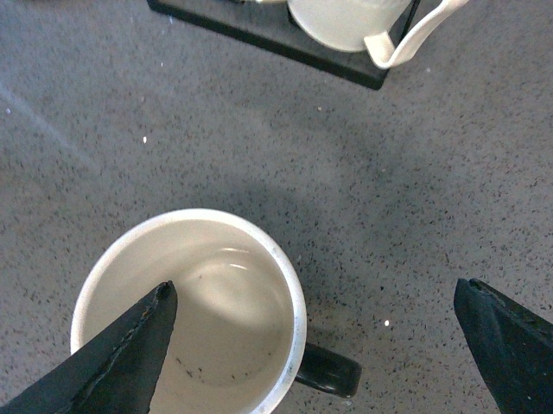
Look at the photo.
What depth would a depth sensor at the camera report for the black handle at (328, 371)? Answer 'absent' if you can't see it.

15 cm.

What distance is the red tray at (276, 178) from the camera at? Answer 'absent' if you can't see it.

absent

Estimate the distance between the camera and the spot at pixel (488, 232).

24 cm.

